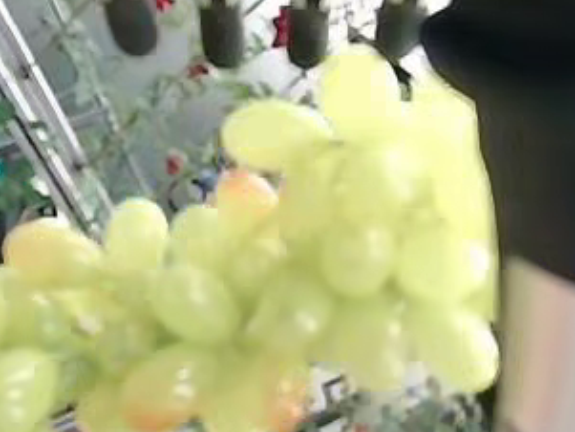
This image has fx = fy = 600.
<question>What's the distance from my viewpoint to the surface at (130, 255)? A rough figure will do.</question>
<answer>18 cm</answer>
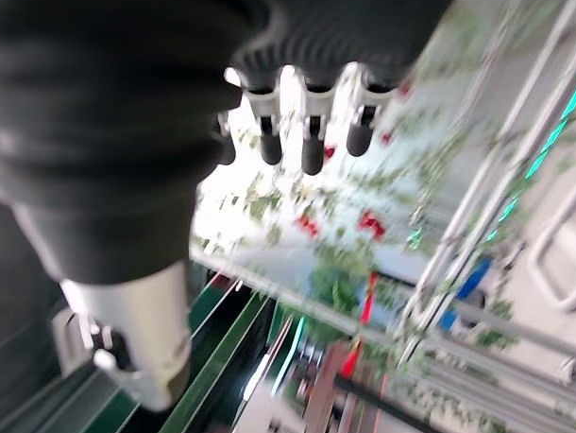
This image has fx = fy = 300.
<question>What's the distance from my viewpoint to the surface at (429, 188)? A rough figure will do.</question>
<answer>72 cm</answer>
